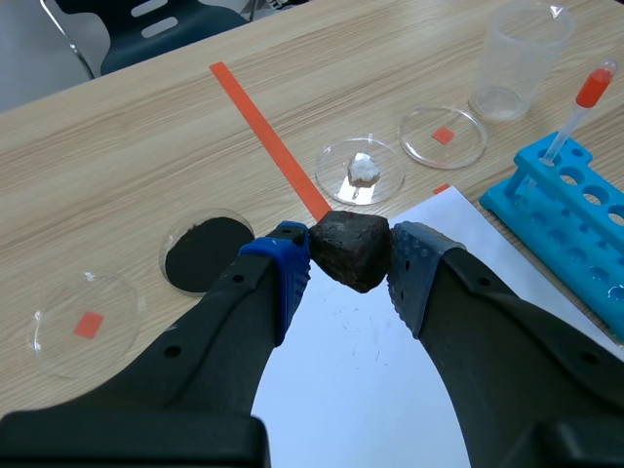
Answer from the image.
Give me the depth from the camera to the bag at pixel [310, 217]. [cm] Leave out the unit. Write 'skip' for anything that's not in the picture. skip
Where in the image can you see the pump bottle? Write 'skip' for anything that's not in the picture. skip
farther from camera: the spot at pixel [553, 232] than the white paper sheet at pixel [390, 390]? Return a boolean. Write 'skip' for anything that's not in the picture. True
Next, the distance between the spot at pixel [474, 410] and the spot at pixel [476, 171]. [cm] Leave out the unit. 33.3
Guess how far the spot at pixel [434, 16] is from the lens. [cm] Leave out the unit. 53.3
